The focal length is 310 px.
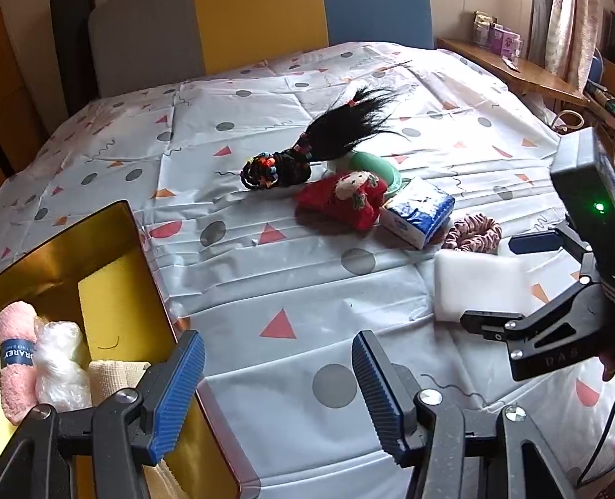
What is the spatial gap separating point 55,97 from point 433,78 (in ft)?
4.78

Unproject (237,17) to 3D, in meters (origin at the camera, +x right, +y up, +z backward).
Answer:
(-0.185, 0.680, -0.697)

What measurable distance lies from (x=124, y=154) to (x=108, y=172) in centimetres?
4.8

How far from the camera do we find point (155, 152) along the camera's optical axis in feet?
1.37

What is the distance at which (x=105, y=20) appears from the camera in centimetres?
61.5

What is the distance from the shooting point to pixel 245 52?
0.77 m

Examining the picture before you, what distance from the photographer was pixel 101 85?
0.73 metres

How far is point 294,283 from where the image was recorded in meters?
0.25

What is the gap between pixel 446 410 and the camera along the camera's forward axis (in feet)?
0.23

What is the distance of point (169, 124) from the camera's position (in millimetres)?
476

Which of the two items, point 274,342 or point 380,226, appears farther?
point 380,226

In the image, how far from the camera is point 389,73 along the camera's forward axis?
0.56 metres

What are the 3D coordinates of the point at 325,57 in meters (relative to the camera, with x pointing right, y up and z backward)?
(0.059, 0.501, -0.696)

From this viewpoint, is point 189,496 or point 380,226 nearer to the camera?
point 189,496

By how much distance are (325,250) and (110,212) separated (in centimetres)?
21.1

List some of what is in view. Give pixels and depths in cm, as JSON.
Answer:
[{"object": "gold box", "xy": [48, 264], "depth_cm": 24.0}]

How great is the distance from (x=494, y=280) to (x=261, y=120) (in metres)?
0.43

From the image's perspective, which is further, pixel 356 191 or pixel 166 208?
pixel 166 208
